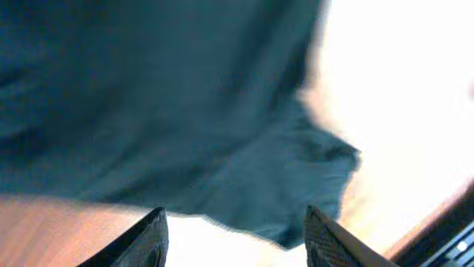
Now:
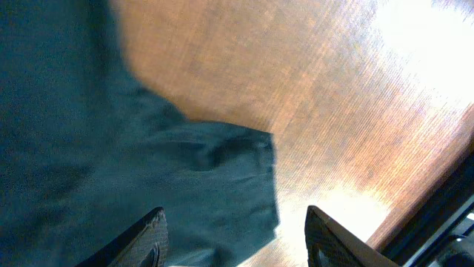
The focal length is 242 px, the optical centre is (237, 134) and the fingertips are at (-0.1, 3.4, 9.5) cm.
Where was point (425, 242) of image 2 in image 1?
[426, 261]
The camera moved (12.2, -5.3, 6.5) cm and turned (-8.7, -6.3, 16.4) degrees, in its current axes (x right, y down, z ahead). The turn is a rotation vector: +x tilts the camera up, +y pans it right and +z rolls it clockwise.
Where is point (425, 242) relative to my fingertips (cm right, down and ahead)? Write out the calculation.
In image 1: (426, 261)
Lens distortion: small
Without the rotation = (426, 261) rotated by (8.7, 6.3, -16.4) degrees = (487, 165)
Shift in y = 165 - 242 = -77 px
Pixels from centre = 165 - 134 = 31 px
Depth = (focal length · move down - pixels from centre · move ahead) / shift = (242 · (-5.3) - 31 · 6.5) / (-77) = (-1282.6 - 201.5) / (-77) = -1484.1 / (-77) = 19.3 cm
Right of the camera ≈ 15.2 cm
Down from the camera ≈ 8.8 cm
From the fingertips = (right, down, depth) - fingertips = (15.2, 8.8, 19.3) - (-0.1, 3.4, 9.5) = (15.3, 5.4, 9.8) cm
If I closed now, would that point be between the fingertips? no
